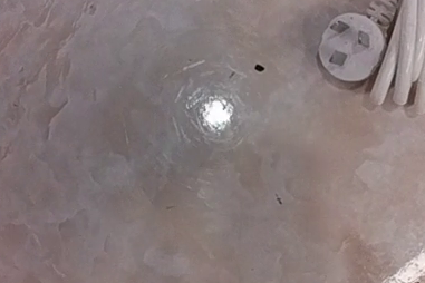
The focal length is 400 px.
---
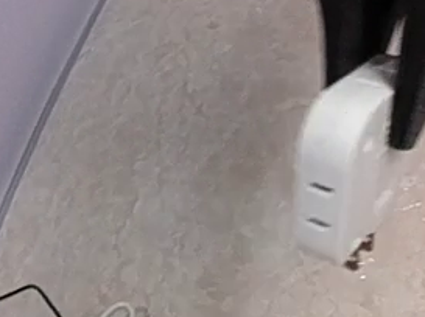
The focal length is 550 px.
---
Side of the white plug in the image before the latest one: right.
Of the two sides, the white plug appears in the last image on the right.
